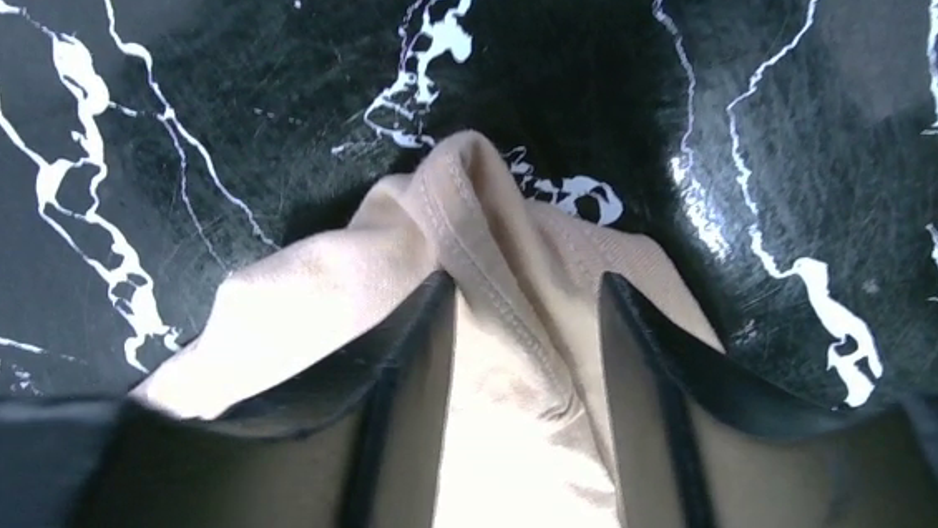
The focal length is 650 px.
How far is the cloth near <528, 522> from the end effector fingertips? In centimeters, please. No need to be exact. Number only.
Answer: 8
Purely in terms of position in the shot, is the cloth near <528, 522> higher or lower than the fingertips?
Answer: lower
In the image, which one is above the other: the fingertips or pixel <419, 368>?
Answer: the fingertips
